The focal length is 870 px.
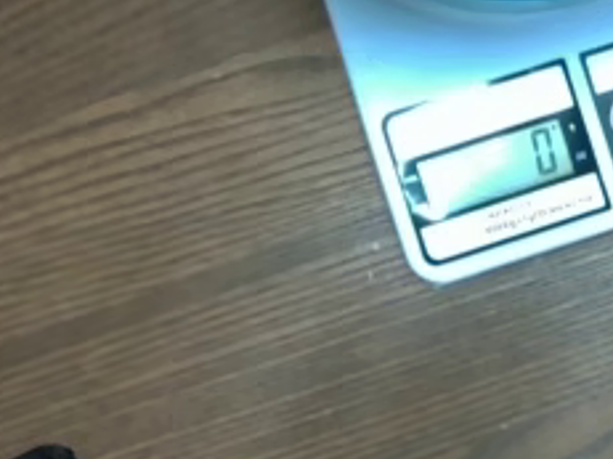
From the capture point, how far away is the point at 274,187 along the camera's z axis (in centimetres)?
32.9

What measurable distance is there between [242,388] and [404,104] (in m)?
0.118

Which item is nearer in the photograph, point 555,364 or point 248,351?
point 555,364

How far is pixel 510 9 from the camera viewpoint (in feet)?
0.956

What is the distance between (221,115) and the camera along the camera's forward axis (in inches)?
13.21

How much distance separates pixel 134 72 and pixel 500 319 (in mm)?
165

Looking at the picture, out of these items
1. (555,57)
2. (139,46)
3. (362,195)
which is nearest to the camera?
(555,57)

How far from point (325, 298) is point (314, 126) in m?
0.064

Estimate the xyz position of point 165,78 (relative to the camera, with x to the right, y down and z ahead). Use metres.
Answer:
(-0.050, -0.057, 0.341)

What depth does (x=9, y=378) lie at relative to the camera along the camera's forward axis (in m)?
0.346

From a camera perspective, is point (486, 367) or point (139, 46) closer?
point (486, 367)

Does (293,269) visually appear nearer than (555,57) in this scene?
No

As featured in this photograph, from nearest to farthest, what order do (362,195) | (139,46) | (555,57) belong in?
(555,57) → (362,195) → (139,46)

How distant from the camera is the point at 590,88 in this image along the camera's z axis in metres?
0.286

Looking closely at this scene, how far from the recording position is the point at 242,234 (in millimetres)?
331

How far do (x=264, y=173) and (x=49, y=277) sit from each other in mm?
86

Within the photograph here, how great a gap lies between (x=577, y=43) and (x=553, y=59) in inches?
0.40

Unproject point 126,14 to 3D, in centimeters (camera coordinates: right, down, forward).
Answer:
(-6.5, -8.1, 34.6)

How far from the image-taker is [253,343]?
327 mm

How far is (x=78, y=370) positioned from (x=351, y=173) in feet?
0.397

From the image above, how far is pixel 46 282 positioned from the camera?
34.5 centimetres

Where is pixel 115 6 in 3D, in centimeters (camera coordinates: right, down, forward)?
(-6.9, -8.4, 34.7)

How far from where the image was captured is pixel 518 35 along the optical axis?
291mm
